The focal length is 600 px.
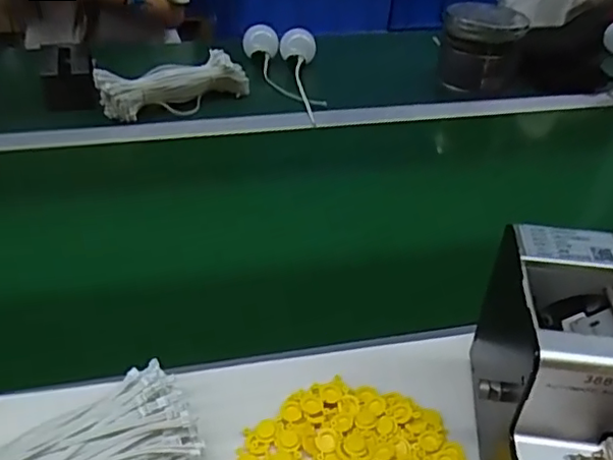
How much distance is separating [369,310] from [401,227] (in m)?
0.158

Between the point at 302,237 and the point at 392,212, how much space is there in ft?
0.534

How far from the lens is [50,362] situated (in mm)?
836

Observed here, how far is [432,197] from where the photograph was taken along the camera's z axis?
103.6 cm

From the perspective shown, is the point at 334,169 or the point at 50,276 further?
the point at 334,169

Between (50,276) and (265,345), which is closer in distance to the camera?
(50,276)

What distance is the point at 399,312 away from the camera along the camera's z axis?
1047mm

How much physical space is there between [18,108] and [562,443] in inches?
45.90

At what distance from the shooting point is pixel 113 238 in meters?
0.937

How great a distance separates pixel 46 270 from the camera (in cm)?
86.0

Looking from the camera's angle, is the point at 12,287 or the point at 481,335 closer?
the point at 481,335

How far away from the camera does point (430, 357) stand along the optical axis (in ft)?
1.882

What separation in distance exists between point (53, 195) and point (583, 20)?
3.161 feet

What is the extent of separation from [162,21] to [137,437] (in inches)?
39.69

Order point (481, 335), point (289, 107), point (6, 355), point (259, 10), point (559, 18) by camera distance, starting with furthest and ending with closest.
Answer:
1. point (259, 10)
2. point (559, 18)
3. point (289, 107)
4. point (6, 355)
5. point (481, 335)

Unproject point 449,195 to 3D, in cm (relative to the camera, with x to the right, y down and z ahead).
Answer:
(24.6, -5.9, 103.1)

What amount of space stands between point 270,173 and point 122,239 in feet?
0.875

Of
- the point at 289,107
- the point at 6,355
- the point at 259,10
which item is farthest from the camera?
the point at 259,10

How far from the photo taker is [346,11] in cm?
202.1

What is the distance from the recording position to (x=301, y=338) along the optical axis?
1039mm

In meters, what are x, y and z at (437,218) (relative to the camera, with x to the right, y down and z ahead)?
(0.227, -0.020, 1.038)

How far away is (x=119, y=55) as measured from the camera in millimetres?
1219

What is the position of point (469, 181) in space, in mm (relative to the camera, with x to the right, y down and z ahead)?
(278, -82, 1019)
